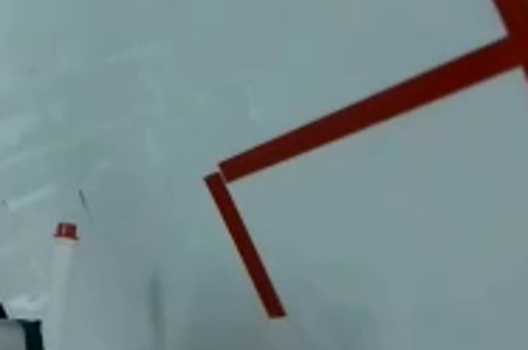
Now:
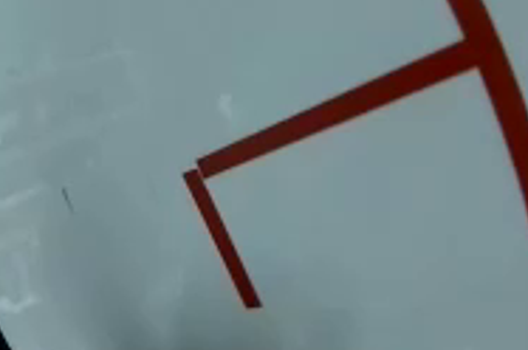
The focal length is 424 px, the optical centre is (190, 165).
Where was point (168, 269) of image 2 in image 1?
[188, 274]
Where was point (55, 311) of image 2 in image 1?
[70, 312]
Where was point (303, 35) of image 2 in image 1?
[334, 31]
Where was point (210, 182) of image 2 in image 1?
[233, 185]
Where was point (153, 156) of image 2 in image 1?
[175, 158]
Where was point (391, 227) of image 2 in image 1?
[425, 234]
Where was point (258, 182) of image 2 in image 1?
[285, 185]
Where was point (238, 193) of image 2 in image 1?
[263, 197]
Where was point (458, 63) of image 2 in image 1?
[502, 61]
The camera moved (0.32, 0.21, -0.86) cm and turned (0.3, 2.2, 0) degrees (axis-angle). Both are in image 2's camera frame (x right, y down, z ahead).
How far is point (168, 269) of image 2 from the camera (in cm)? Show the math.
Match in image 1: (188, 274)
Lens distortion: small
Without the rotation = (188, 274) rotated by (-0.3, -2.2, 0) degrees = (172, 276)
Disparity in y = 276 − 269 = 7 px, too small to triangulate
Depth ≈ 24.9 cm
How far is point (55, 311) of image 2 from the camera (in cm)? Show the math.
Match in image 1: (70, 312)
Lens distortion: too large to triangulate
Depth ≈ 35.4 cm
